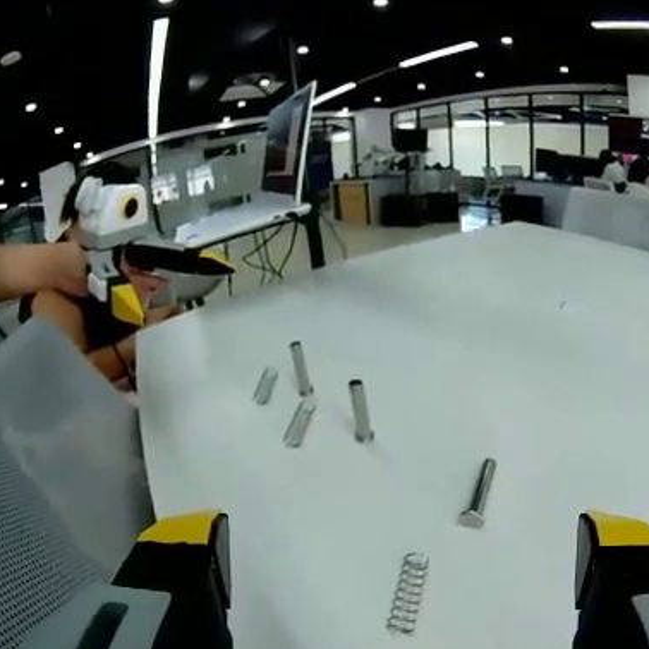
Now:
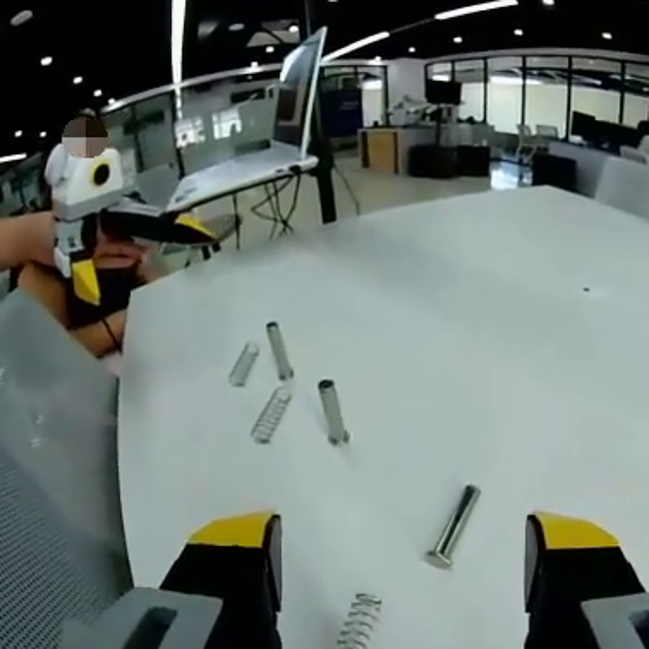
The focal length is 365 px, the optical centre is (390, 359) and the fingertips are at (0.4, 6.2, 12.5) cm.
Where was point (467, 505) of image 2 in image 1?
[487, 474]
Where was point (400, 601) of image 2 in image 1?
[442, 560]
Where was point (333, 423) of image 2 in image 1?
[361, 421]
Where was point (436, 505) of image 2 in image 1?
[461, 478]
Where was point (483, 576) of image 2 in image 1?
[512, 529]
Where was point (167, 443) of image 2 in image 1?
[198, 455]
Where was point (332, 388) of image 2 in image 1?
[360, 387]
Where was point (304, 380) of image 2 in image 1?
[325, 394]
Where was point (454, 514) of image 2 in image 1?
[477, 482]
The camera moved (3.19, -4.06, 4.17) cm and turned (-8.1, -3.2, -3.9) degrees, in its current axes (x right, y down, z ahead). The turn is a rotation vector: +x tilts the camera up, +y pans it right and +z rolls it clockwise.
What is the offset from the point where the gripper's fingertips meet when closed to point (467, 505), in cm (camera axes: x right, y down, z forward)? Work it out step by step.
Same point in image 1: (487, 474)
Lens distortion: small
With the camera's turn undone = (487, 474) rotated by (8.1, 3.2, 3.9) degrees = (499, 428)
Parallax in y = 428 - 505 = -77 px
Pixels from centre = 428 - 359 = 69 px
Depth = (focal length * move down - pixels from centre * move ahead) / parallax = (365 * (-4.06) - 69 * 4.17) / (-77) = (-1481.9 - 287.73) / (-77) = -1769.63 / (-77) = 23.0 cm
Right of the camera ≈ 5.2 cm
Down from the camera ≈ 9.9 cm
Offset = (right, down, depth) - fingertips = (5.2, 9.9, 23.0) - (0.4, 6.2, 12.5) = (4.8, 3.7, 10.5) cm
Would the fingertips close on that exact spot? no
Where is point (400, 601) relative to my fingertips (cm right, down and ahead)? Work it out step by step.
Same point in image 1: (442, 560)
Lens distortion: too large to triangulate
Estimated depth ≈ 17.6 cm
Right of the camera ≈ 0.6 cm
Down from the camera ≈ 13.9 cm
Offset = (right, down, depth) - fingertips = (0.6, 13.9, 17.6) - (0.4, 6.2, 12.5) = (0.2, 7.7, 5.1) cm
Would the fingertips close on that exact spot? no
